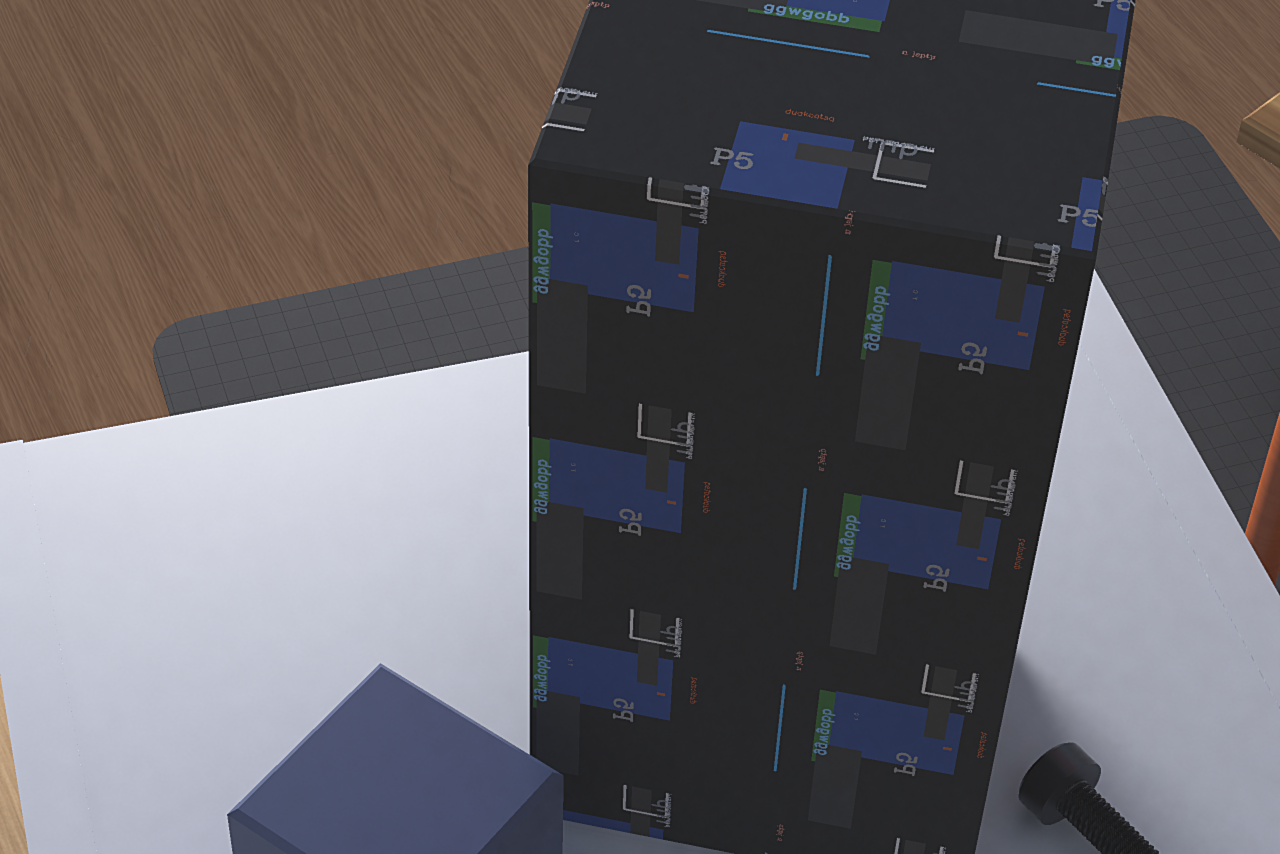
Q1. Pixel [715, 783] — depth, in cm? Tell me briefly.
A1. From the viewpoint of this photo, pixel [715, 783] is 49.8 cm away.

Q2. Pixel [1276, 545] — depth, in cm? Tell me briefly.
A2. Pixel [1276, 545] sits 65.1 cm from the camera.

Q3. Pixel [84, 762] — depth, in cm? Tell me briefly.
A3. Pixel [84, 762] has a depth from the camera of 52.4 cm.

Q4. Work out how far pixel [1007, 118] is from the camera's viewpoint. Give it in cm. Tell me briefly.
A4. Relative to the camera, pixel [1007, 118] sits at a depth of 40.8 cm.

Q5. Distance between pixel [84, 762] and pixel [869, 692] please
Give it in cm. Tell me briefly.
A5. The segment joining pixel [84, 762] and pixel [869, 692] has a length of 15.5 cm.

